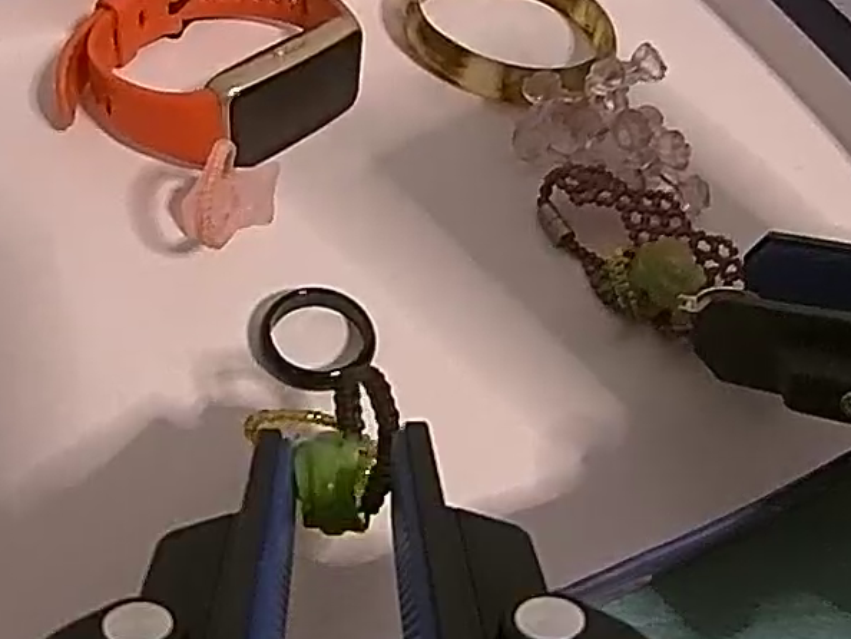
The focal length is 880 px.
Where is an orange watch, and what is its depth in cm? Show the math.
Position in the image: (287, 89)
Edge pixels: (56, 65), (360, 65)
Size in the image = 360 - 56 = 304 px
True size: about 7.1 cm
Depth = focal length * true size / size in the image = 880 * 7.1 / 304 = 20.6 cm
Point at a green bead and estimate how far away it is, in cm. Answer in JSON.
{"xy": [327, 464], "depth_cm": 12.4}
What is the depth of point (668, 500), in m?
0.15
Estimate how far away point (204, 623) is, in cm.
7.9
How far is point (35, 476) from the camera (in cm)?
14.4
